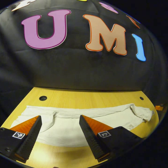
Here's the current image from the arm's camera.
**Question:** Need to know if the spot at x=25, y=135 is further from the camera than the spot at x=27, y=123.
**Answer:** No.

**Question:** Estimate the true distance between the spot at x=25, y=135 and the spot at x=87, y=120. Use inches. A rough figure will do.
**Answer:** Approx. 4 in.

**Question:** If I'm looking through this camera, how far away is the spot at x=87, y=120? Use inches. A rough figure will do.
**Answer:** Approx. 5 in.

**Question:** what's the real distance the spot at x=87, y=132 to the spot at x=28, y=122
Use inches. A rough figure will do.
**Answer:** Approx. 4 in.

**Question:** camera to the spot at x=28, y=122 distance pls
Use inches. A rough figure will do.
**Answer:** Approx. 3 in.

